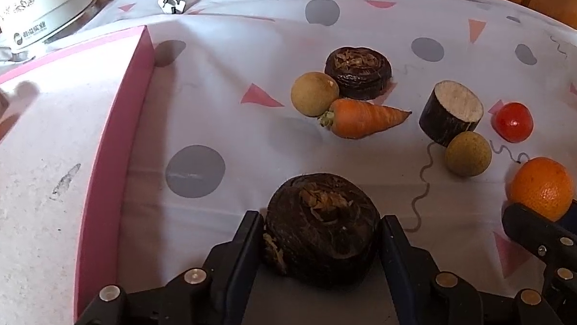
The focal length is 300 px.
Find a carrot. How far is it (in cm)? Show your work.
Pixel: (364, 118)
Opposite edges: (367, 136), (371, 103)
Size in the image = sqrt((371 - 367)^2 + (136 - 103)^2) = 33 px
True size: about 1.8 cm
Distance from the camera = focal length * true size / size in the image = 300 * 1.8 / 33 = 16.4 cm
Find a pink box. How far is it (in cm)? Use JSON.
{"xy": [114, 144], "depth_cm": 11.2}
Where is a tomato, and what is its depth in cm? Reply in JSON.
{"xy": [513, 122], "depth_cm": 17.1}
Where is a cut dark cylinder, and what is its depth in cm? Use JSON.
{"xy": [451, 113], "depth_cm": 15.4}
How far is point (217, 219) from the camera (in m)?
0.12
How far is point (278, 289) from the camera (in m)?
0.10
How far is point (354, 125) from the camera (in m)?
0.15
